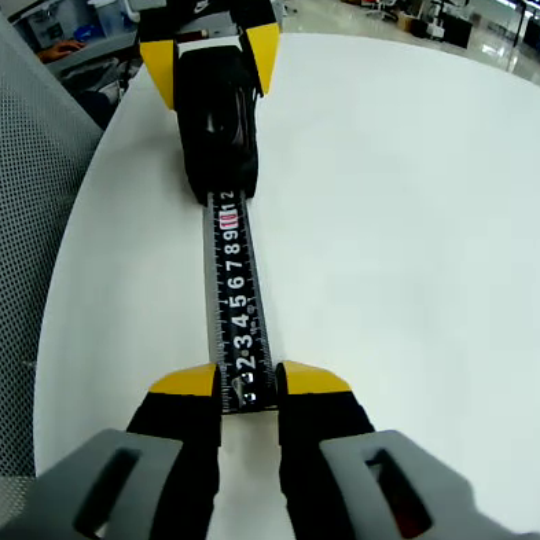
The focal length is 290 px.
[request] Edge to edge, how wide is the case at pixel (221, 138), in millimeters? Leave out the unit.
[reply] 45
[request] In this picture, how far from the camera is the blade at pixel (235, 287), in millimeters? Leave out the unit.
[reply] 138
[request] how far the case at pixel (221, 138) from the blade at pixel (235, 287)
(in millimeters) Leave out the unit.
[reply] 80
